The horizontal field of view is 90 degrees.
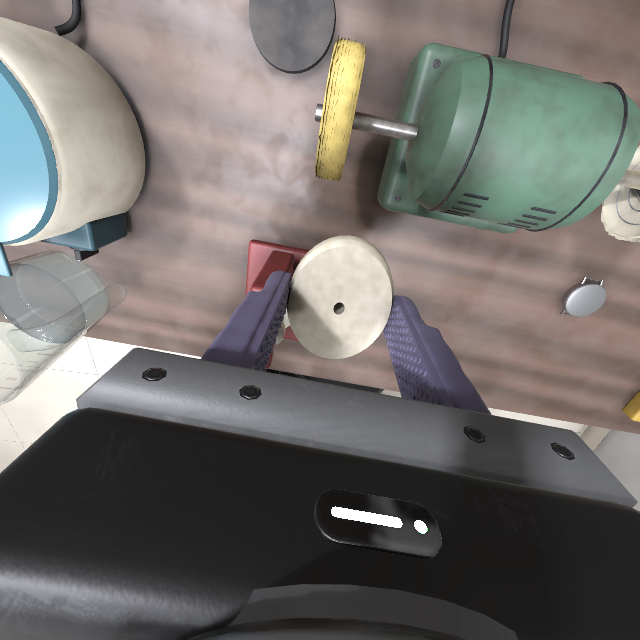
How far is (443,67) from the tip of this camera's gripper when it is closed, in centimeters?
19.8

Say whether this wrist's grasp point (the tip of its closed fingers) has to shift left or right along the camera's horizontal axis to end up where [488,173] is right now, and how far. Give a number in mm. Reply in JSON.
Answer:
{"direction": "right", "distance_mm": 86}

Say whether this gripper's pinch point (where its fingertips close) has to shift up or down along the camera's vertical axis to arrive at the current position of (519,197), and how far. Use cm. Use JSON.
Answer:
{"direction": "up", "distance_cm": 6.4}

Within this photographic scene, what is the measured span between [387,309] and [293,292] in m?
0.053

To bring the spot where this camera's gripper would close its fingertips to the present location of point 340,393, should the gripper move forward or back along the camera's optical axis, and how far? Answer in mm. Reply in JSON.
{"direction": "back", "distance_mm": 111}

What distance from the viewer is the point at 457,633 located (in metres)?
0.034

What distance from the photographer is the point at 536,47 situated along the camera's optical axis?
0.265 meters

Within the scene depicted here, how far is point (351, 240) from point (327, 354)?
7.1 cm

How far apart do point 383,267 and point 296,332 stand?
0.063 metres

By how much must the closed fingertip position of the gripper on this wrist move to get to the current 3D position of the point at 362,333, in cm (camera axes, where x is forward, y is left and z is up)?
(-0.1, -1.4, -1.8)

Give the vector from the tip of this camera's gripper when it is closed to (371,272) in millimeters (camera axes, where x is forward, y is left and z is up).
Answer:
(-21, -16, 15)

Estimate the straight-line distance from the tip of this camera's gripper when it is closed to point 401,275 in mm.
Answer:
208

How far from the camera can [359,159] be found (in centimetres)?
31.3

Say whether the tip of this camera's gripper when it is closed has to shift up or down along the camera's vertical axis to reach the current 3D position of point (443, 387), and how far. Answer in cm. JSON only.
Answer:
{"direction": "down", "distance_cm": 3.3}

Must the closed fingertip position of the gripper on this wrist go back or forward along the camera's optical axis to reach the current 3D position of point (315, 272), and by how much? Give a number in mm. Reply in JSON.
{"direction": "back", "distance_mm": 19}

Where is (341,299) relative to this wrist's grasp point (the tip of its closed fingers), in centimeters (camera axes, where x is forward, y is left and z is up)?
(-1.2, -0.1, 0.1)

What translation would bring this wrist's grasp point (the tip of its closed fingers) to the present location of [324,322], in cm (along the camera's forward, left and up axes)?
(-0.3, 0.8, -1.2)

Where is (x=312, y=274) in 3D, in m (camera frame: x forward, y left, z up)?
(0.167, 0.004, 0.024)

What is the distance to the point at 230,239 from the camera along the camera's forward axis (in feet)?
1.183

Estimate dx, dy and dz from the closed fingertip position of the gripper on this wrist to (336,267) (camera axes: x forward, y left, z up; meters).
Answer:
(-0.021, 0.002, 0.017)
